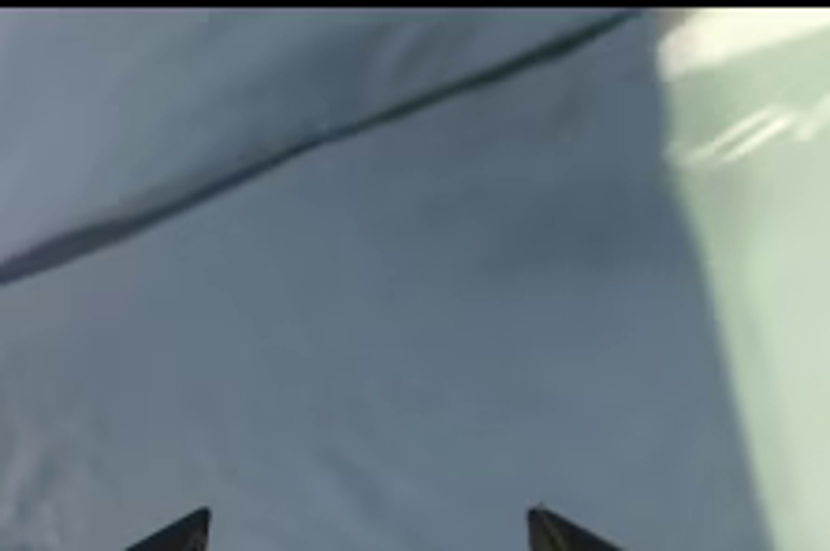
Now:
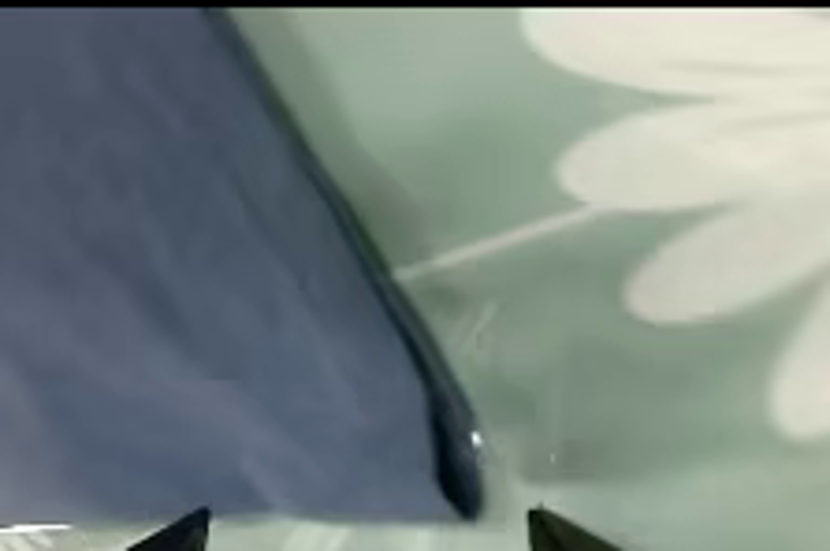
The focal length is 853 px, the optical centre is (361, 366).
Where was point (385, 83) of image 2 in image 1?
[793, 439]
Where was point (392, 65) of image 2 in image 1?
[804, 431]
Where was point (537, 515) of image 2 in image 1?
on the gripper
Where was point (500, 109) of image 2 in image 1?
out of view
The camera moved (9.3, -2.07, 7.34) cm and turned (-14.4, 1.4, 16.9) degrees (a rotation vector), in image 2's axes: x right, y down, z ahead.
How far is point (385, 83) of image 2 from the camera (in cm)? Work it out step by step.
In image 1: (793, 439)
Lens distortion: small
Corrected for the turn = (793, 439) rotated by (14.4, -1.4, -16.9) degrees = (750, 98)
Parallax in x = 750 - 385 = 365 px
Pixels from centre = 750 - 361 = 389 px
Depth = (focal length · move right - pixels from centre · move ahead) / parallax = (853 · 9.3 - 389 · 7.34) / 365 = (7932.9 - 2855.26) / 365 = 5077.64 / 365 = 13.9 cm
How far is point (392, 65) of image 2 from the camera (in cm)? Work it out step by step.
In image 1: (804, 431)
Lens distortion: small
Corrected for the turn = (804, 431) rotated by (14.4, -1.4, -16.9) degrees = (759, 86)
Parallax in x = 759 - 392 = 367 px
Pixels from centre = 759 - 361 = 398 px
Depth = (focal length · move right - pixels from centre · move ahead) / parallax = (853 · 9.3 - 398 · 7.34) / 367 = (7932.9 - 2921.32) / 367 = 5011.58 / 367 = 13.7 cm
